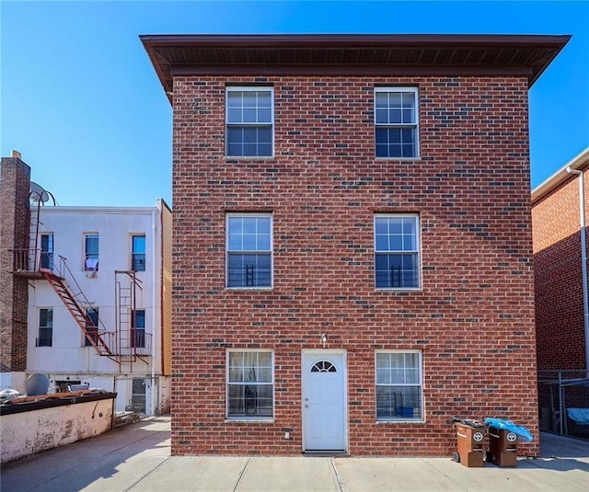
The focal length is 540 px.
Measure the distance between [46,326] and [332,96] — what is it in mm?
14069

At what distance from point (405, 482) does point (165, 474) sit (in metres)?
4.23

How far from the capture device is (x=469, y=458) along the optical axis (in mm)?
10234

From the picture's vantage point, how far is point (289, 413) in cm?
1108

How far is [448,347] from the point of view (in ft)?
37.1

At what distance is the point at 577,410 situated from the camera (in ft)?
46.2

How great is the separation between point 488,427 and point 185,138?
866 centimetres

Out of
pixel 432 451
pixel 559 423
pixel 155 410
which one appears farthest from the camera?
pixel 155 410

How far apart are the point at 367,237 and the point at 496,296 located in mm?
2999

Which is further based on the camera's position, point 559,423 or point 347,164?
point 559,423

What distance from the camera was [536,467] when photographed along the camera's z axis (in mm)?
10227

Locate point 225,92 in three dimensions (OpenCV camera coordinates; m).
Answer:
(-1.53, -3.43, 12.03)

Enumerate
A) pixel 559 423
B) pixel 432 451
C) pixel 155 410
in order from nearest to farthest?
pixel 432 451
pixel 559 423
pixel 155 410

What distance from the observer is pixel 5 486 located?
8.98 m

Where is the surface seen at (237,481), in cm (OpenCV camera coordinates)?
(-96, 401, 918)

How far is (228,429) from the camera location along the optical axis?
11.1 m

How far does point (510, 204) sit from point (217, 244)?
6399 millimetres

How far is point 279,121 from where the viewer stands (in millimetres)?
11898

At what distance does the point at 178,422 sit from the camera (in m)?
11.1

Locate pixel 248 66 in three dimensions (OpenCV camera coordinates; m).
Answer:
(-1.03, -3.98, 11.95)

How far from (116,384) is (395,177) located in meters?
13.1

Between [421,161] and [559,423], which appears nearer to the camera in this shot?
[421,161]
